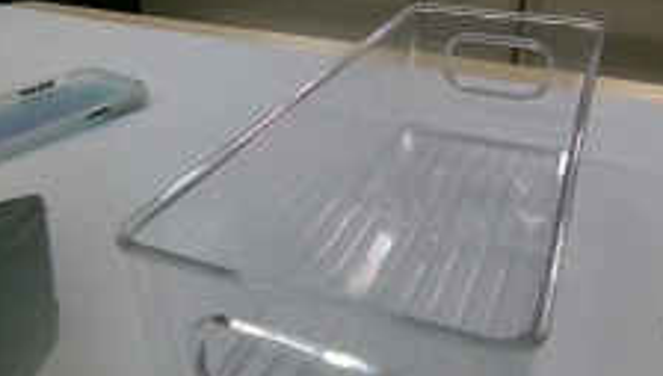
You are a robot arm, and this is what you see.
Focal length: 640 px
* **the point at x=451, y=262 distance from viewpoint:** 0.267 m
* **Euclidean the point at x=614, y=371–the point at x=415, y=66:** 0.197 m
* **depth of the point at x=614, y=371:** 0.218 m
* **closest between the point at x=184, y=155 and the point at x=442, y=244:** the point at x=442, y=244
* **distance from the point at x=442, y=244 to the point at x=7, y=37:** 0.441 m
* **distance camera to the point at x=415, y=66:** 0.359 m
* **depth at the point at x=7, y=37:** 0.534 m
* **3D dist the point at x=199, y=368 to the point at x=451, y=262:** 0.139 m
